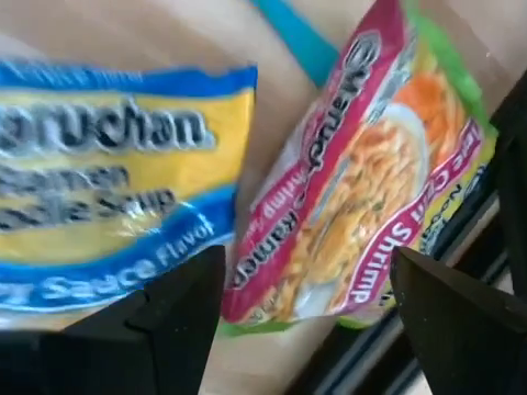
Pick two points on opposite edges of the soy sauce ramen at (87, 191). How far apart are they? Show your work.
True span ≈ 7.6 cm
Edge pixels: (84, 307), (91, 69)
Span in pixels = √((91 − 84)² + (307 − 69)²) = 238 px
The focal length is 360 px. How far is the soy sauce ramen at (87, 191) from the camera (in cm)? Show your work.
Distance = focal length × true span ÷ span in pixels = 360 × 7.6 ÷ 238 = 11.5 cm
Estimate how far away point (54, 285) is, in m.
0.11
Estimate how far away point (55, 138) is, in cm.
10.5
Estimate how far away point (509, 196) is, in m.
0.18
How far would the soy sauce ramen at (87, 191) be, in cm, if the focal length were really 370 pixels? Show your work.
Distance = focal length × true span ÷ span in pixels = 370 × 7.6 ÷ 238 = 11.8 cm
